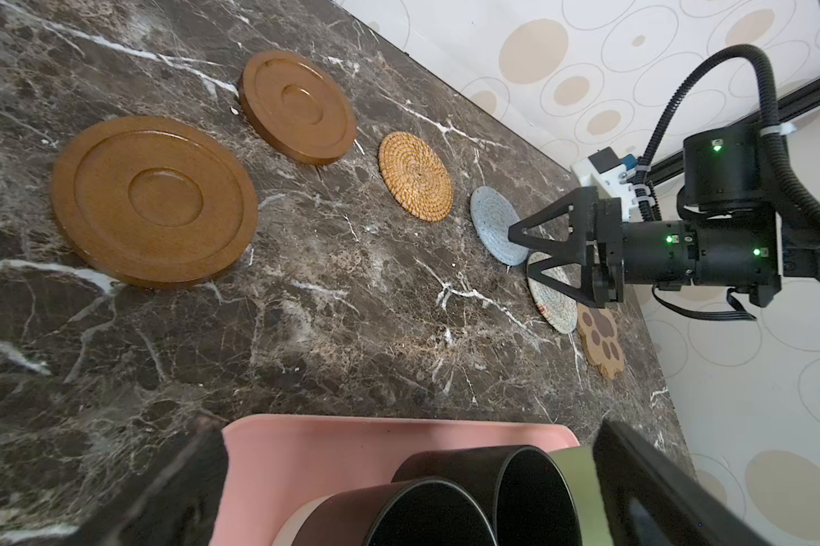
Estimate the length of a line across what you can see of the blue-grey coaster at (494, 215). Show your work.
Real size ~ 10.4 cm
Edge pixels: (485, 185), (511, 265)
Size in the image = sqrt((511 - 485)**2 + (265 - 185)**2) = 84 px
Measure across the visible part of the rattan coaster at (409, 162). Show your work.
Real size ~ 10.6 cm
Edge pixels: (388, 134), (443, 218)
Size in the image = sqrt((443 - 388)**2 + (218 - 134)**2) = 100 px
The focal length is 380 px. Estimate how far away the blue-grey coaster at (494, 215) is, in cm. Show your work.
Depth = focal length * real size / size in the image = 380 * 10.4 / 84 = 47.0 cm
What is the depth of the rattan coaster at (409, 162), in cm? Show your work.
Depth = focal length * real size / size in the image = 380 * 10.6 / 100 = 40.3 cm
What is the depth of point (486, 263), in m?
0.444
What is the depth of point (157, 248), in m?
0.224
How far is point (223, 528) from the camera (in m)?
0.195
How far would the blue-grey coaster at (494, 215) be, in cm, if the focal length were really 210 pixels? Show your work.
Depth = focal length * real size / size in the image = 210 * 10.4 / 84 = 26.0 cm
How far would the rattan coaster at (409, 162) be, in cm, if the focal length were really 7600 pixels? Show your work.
Depth = focal length * real size / size in the image = 7600 * 10.6 / 100 = 805.6 cm
